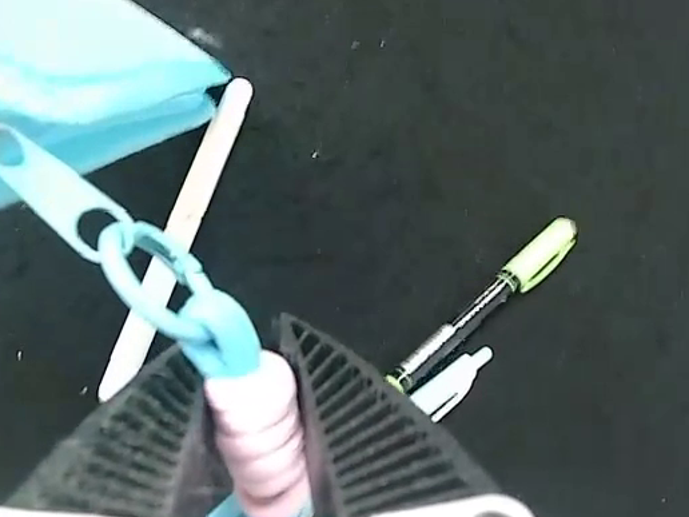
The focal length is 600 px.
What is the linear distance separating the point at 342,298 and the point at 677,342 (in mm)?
160

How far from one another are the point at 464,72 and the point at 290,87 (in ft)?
0.275

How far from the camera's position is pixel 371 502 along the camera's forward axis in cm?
8.6

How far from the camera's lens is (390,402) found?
104 mm

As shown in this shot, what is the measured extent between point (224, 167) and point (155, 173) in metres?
0.028

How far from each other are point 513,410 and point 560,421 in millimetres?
22

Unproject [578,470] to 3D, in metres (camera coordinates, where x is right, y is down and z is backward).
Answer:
(0.099, 0.090, -0.261)

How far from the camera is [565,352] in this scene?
0.886 ft

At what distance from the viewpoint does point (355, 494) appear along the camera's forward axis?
8.7 cm

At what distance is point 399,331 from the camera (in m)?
0.254

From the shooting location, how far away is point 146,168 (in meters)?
0.244

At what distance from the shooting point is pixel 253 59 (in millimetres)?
263

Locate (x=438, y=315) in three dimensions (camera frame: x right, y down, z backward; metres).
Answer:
(0.040, 0.025, -0.259)

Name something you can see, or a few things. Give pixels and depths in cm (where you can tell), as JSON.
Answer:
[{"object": "pink beaded charm", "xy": [261, 436]}, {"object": "green-capped pen", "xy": [488, 301], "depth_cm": 26.5}, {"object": "blue ring", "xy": [175, 295]}]

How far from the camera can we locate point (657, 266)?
0.955 feet
